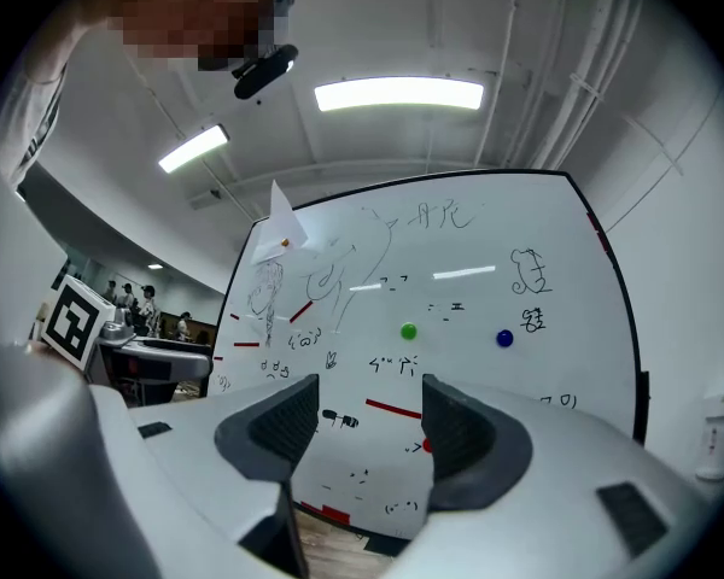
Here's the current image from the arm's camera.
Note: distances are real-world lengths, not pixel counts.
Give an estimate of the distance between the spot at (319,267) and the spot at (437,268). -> 30.1 cm
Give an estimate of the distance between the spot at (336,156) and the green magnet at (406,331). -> 252.8 cm
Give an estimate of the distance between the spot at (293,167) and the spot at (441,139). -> 198.6 cm
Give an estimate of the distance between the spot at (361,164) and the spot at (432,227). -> 225.2 cm
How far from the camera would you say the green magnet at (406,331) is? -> 34.0 cm
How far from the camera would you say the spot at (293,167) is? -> 222.6 cm
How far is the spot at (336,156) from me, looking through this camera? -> 204.2 cm
